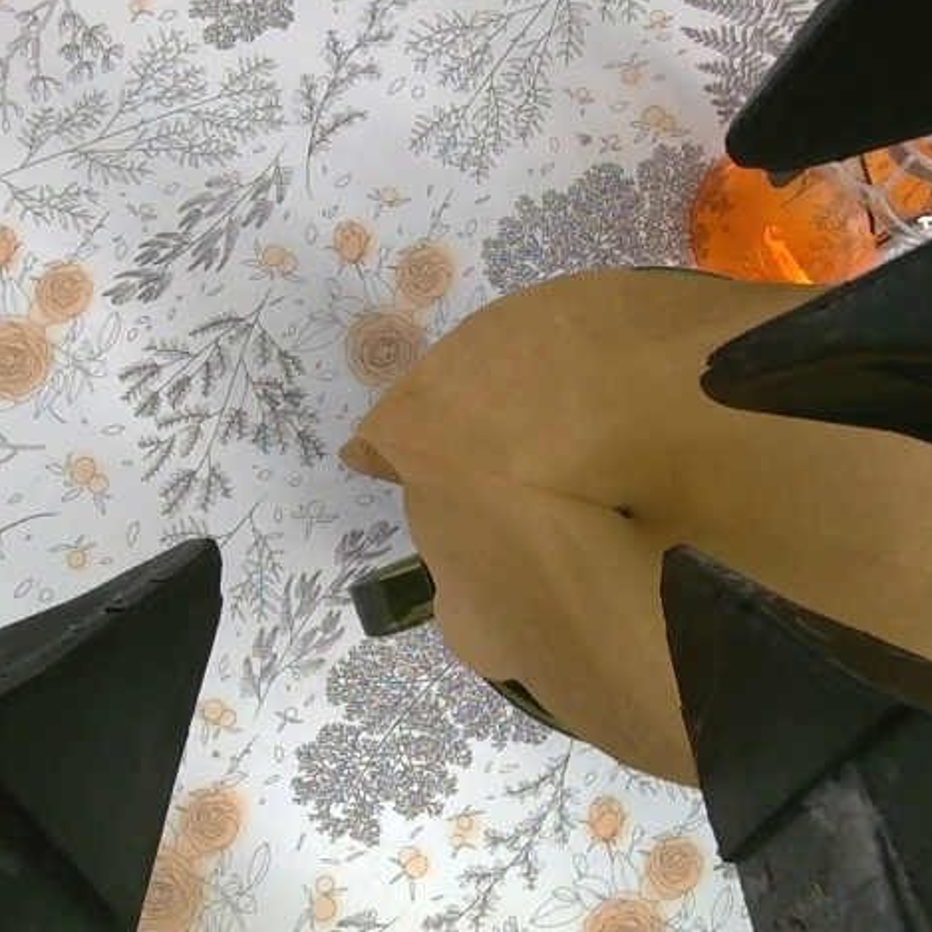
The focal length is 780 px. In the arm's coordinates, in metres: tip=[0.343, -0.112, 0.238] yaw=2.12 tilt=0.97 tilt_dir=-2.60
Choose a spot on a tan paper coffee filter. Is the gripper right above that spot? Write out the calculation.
Tan paper coffee filter: at (555, 446)
Going straight down, the gripper lands at: (435, 549)
Error right in the image ≈ 0.026 m
Error up in the image ≈ 0.025 m
Image right, in the arm's axes = (cos(yaw), sin(yaw)) = (cos(2.12), sin(2.12)) = (-0.522, 0.853)
Image up, in the arm's axes = (-sin(yaw), cos(yaw)) = (-0.853, -0.522)
Move = error right × image right + error up × image up = 0.026 × (-0.522, 0.853) + 0.025 × (-0.853, -0.522) = (-0.035, 0.009) m
Goal = tip + move = (0.343, -0.112) + (-0.035, 0.009) = (0.308, -0.103) m
Distance to move = √((-0.035)² + 0.009²) = 0.036 m
Lined up (within 0.02 m)? 0.036 ≥ 0.02, so no
